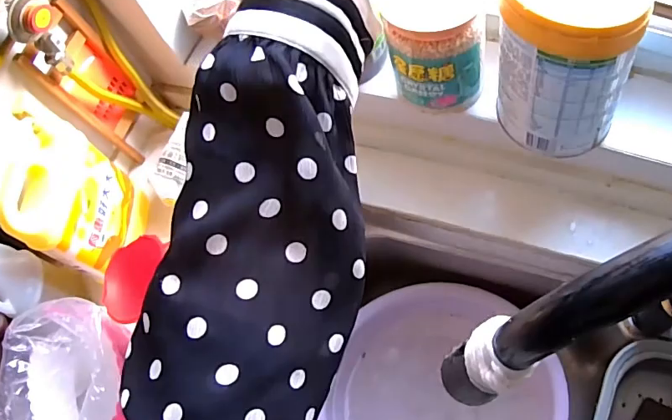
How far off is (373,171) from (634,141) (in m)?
0.309

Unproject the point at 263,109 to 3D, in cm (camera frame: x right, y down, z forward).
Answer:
(-3.1, -4.1, 21.0)

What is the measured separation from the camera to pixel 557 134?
17.62 inches

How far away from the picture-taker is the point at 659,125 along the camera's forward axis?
48.7 cm

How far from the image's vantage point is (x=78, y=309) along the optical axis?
1.625 ft

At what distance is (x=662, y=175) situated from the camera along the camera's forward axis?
488 mm

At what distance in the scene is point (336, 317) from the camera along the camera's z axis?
0.218 m

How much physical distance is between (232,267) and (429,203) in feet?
1.417

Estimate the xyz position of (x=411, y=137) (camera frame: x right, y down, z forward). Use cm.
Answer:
(8.7, -8.5, 59.0)

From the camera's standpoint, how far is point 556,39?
33.9 cm

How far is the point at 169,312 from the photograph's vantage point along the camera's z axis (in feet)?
0.638

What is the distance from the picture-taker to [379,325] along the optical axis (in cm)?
71.5

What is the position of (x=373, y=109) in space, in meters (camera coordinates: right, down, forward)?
(0.041, -0.118, 0.593)

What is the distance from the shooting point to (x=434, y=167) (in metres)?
0.595
